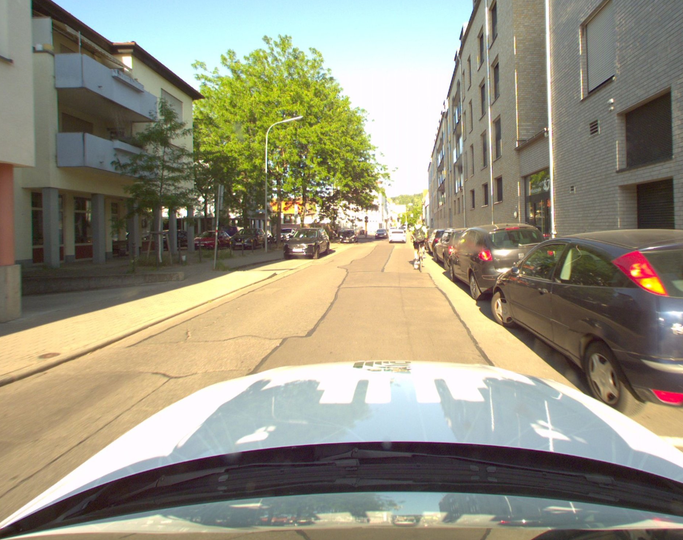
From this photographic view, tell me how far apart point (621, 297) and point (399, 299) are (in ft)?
16.1

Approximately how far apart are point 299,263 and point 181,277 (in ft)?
22.8

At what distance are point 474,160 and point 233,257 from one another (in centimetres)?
1544

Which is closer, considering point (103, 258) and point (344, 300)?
point (344, 300)

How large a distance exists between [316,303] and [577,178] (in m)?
7.83

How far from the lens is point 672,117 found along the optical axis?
553 cm

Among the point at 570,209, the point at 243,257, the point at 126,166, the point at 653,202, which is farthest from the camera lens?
the point at 243,257

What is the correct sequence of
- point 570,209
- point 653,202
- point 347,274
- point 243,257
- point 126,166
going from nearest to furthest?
1. point 653,202
2. point 570,209
3. point 347,274
4. point 126,166
5. point 243,257

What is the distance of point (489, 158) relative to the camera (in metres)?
17.6

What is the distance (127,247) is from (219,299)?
1291 cm

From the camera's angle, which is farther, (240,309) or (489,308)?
(240,309)

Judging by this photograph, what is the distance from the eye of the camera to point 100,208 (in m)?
15.4

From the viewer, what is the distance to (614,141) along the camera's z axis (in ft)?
23.7

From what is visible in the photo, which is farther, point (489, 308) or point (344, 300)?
point (344, 300)

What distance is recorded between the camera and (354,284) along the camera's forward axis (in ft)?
31.8

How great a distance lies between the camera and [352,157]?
1015 inches

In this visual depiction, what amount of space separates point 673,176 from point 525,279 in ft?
13.9

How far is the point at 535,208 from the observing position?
538 inches

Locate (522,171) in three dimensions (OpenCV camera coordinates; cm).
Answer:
(733, -391, 1327)

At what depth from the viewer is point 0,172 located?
652cm

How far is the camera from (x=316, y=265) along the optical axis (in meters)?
16.6

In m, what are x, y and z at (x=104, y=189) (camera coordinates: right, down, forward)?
(-9.73, -3.36, 15.50)

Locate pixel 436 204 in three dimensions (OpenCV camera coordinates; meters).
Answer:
(15.51, -10.41, 55.14)
